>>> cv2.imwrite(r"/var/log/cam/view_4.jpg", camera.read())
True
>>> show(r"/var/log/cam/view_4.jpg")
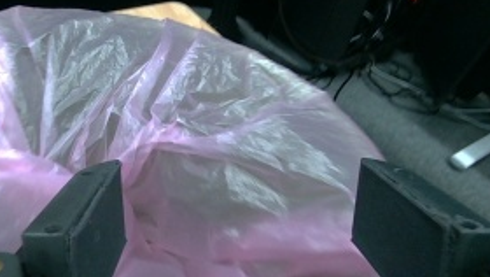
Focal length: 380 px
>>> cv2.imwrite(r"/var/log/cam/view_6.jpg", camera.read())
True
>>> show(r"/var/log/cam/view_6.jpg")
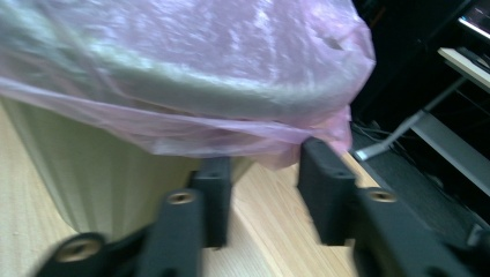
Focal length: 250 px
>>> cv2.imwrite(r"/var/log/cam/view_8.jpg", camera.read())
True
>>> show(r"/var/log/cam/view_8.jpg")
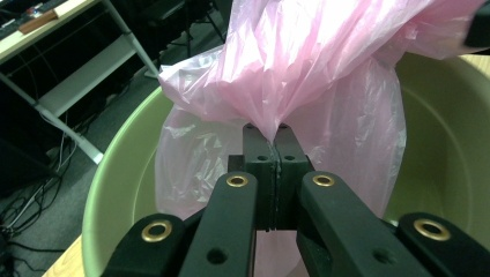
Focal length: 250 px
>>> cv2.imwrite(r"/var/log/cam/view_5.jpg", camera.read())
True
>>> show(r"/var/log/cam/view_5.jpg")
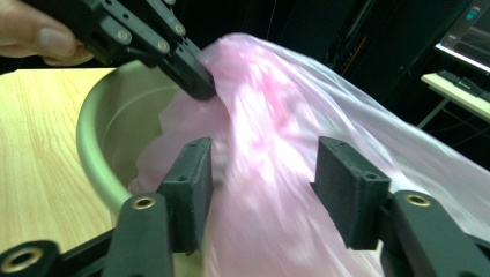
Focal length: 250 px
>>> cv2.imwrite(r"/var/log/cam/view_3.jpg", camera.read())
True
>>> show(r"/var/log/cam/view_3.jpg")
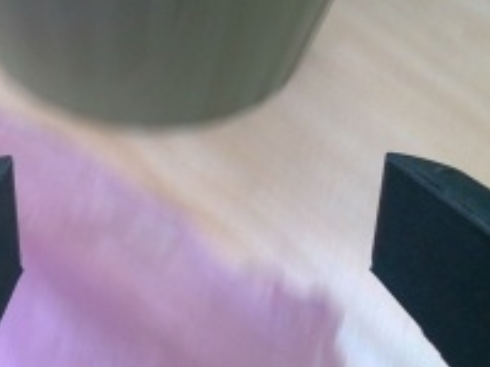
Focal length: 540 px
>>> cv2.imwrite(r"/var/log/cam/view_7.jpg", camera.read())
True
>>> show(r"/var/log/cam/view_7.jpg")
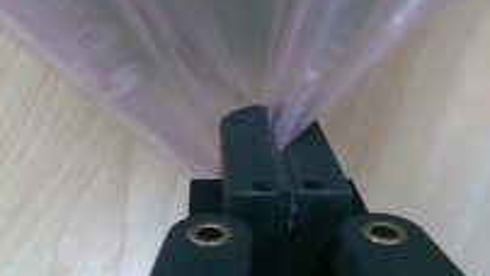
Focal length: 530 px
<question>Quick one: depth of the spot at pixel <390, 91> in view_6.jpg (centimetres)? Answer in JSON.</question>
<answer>{"answer_cm": 152.8}</answer>
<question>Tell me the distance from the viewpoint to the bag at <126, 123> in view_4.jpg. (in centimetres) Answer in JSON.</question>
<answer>{"answer_cm": 15.6}</answer>
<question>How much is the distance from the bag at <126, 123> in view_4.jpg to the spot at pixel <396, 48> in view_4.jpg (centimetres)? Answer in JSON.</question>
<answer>{"answer_cm": 207.6}</answer>
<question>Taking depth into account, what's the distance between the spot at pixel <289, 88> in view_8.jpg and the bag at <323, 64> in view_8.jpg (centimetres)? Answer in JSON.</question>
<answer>{"answer_cm": 1.9}</answer>
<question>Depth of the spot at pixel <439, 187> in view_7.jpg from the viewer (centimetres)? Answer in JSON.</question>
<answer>{"answer_cm": 14.9}</answer>
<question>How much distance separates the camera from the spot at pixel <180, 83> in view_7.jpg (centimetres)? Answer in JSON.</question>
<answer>{"answer_cm": 16.7}</answer>
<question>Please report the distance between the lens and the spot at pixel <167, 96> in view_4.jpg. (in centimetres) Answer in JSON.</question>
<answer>{"answer_cm": 16.5}</answer>
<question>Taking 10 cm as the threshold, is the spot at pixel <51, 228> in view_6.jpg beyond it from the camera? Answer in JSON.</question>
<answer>{"answer": true}</answer>
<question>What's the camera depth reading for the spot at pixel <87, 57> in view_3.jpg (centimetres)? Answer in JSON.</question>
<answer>{"answer_cm": 18.0}</answer>
